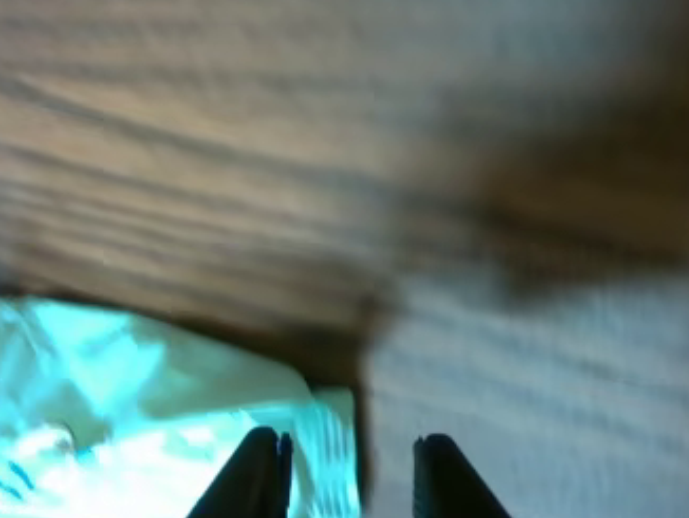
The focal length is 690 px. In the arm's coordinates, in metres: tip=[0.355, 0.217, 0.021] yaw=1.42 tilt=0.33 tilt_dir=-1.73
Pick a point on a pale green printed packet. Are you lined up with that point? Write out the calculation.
Pale green printed packet: pixel (15, 430)
Going straight down, the gripper lands at: (422, 351)
Offset right in the image ≈ -0.070 m
Offset up in the image ≈ -0.018 m
Image right, in the arm's axes = (cos(yaw), sin(yaw)) = (cos(1.42), sin(1.42)) = (0.150, 0.989)
Image up, in the arm's axes = (-sin(yaw), cos(yaw)) = (-0.989, 0.150)
Move = offset right × image right + offset up × image up = -0.070 × (0.150, 0.989) + (-0.018) × (-0.989, 0.150) = (0.007, -0.072) m
New position = tip + move = (0.355, 0.217) + (0.007, -0.072) = (0.362, 0.145) m
Distance to move = √(0.007² + (-0.072)²) = 0.072 m
Lined up (within 0.02 m)? 0.072 ≥ 0.02, so no
